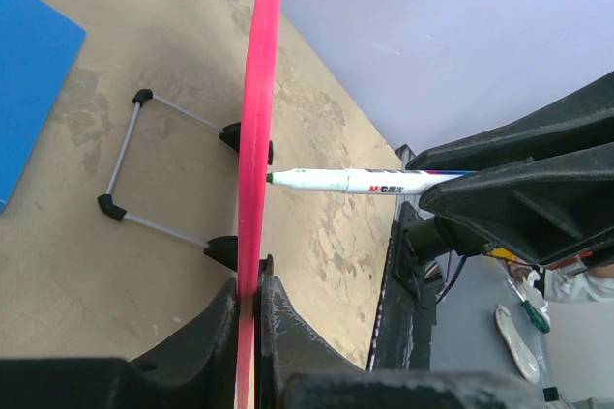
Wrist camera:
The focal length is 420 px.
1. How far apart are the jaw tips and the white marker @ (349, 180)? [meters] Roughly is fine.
0.05 meters
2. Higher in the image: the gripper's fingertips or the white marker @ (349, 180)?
the white marker @ (349, 180)
